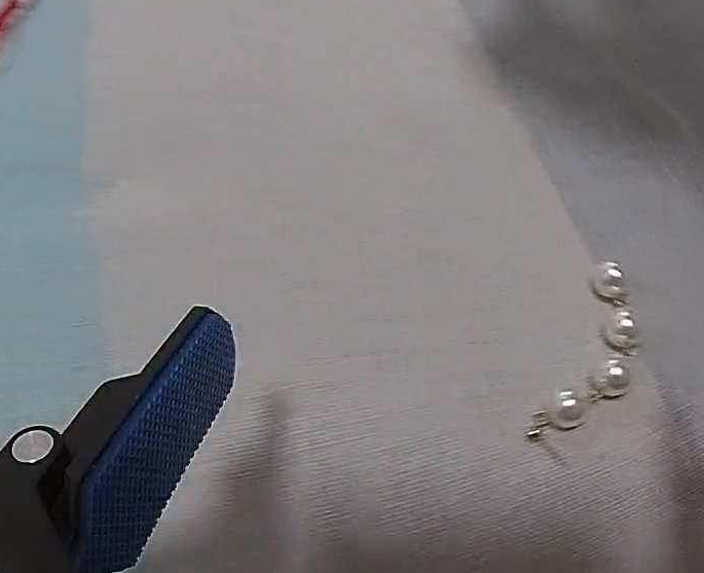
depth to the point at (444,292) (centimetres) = 18.1
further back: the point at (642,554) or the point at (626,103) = point at (626,103)
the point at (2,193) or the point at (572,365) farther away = point at (2,193)
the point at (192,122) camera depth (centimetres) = 21.1
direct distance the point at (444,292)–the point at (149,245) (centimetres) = 9.3
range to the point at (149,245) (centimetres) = 19.5
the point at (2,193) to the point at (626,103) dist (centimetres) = 23.0
